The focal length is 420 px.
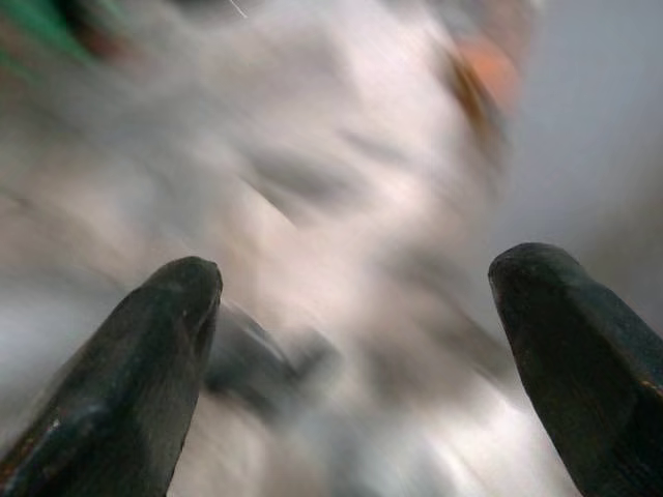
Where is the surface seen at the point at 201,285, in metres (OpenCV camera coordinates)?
(-0.027, 0.009, 0.088)

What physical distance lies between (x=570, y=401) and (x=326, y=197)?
88.0 cm

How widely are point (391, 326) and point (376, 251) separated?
6.14 inches

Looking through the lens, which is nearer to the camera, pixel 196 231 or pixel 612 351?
pixel 612 351

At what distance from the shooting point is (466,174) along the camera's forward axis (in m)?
0.893

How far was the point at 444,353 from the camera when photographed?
78.9 centimetres

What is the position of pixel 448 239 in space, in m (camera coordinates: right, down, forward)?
(0.235, -0.008, 0.852)

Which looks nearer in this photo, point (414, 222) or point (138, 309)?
point (138, 309)

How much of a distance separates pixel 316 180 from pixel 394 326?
1.227 feet

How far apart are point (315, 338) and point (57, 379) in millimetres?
789

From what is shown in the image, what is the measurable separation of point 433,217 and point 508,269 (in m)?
0.799

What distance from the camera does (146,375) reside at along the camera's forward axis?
0.063m

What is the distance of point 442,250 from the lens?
2.781ft

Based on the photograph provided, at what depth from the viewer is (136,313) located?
0.072 meters

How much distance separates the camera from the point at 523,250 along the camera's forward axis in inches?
3.69

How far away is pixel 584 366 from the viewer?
0.069 metres

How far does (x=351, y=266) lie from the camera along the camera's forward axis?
868 millimetres

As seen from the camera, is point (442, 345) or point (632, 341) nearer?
point (632, 341)

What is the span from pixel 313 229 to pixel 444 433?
467mm

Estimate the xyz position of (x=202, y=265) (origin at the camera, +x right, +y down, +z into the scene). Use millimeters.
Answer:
(-28, 5, 93)

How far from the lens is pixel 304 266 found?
0.885 m
